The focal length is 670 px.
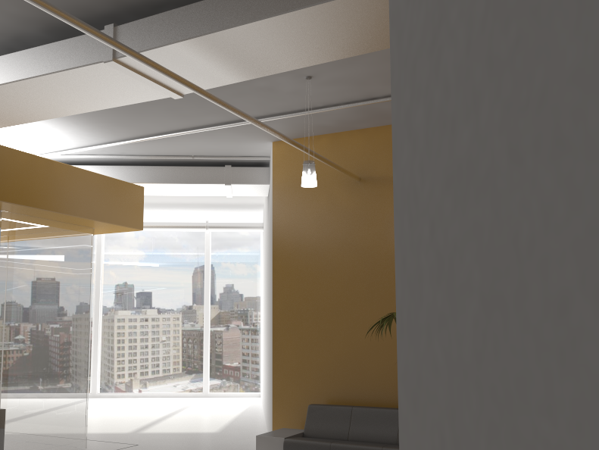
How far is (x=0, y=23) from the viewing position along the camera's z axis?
6.07m

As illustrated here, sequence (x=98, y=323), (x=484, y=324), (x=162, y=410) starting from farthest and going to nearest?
(x=98, y=323) → (x=162, y=410) → (x=484, y=324)

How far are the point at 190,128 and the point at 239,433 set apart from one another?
522cm

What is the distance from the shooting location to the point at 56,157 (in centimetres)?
1080

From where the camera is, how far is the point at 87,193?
9.44m

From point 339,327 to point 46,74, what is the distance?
16.5 feet

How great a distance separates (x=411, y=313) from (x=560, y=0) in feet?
2.70

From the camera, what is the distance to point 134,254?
1759 cm

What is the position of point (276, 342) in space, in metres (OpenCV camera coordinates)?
(-0.34, 1.67, 9.53)

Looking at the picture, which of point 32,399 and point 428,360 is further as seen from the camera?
point 32,399

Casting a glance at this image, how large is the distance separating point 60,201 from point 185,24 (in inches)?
175

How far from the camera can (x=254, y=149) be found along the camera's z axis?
10.4 meters

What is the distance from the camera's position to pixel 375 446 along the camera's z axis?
764cm

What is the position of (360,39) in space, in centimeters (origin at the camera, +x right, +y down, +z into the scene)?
(49, -150, 549)

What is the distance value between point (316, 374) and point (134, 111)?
426 centimetres

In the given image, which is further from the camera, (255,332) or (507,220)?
(255,332)

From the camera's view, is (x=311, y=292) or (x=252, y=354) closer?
(x=311, y=292)

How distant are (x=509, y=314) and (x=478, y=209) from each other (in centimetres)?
20

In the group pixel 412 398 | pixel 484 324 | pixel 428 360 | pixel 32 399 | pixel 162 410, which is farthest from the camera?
pixel 162 410

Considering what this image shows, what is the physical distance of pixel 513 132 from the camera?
93cm

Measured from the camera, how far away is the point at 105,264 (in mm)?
17491

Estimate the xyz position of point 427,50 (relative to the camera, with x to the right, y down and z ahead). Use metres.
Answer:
(0.26, -0.35, 1.38)

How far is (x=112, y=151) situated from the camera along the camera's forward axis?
412 inches
